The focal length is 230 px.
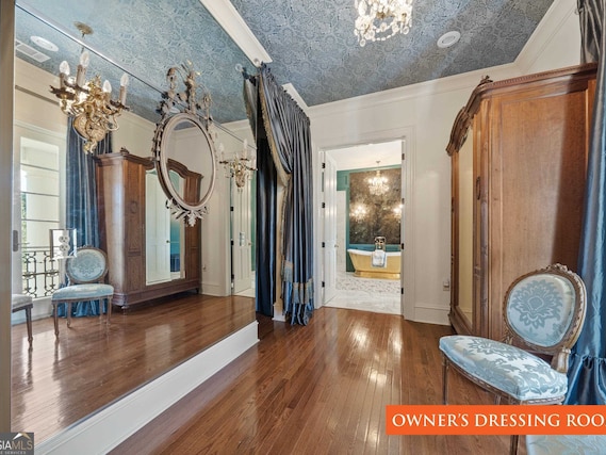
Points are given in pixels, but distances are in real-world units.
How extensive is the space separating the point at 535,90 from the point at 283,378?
2.71 m

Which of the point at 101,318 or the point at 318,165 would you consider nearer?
the point at 101,318

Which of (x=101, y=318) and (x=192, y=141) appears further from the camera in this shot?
(x=192, y=141)

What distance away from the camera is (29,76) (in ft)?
3.39

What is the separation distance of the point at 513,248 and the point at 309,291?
212 centimetres

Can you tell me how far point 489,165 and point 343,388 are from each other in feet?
6.24

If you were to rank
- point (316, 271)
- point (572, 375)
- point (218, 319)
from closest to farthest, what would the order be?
point (572, 375)
point (218, 319)
point (316, 271)

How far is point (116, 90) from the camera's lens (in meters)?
1.37

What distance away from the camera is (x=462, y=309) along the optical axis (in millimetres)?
2331

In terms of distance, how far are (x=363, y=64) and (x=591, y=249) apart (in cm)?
250

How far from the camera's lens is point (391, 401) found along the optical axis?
1.55 metres

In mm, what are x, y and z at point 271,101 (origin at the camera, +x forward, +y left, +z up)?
(2471, 330, 1327)

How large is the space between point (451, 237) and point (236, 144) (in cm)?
270

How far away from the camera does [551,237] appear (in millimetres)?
1509

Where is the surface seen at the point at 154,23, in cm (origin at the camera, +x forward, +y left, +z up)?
(161, 101, 139)

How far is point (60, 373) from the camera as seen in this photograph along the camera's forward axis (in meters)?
1.18

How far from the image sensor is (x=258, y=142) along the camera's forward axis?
2897 mm

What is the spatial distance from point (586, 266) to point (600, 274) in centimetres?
7

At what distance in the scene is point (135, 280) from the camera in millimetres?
1676

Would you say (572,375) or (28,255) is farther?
(572,375)

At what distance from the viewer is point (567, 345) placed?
1.16 metres

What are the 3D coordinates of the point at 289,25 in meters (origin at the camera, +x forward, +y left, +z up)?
(2.06, 0.12, 1.78)

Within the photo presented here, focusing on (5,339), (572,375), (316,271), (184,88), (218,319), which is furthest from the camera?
(316,271)
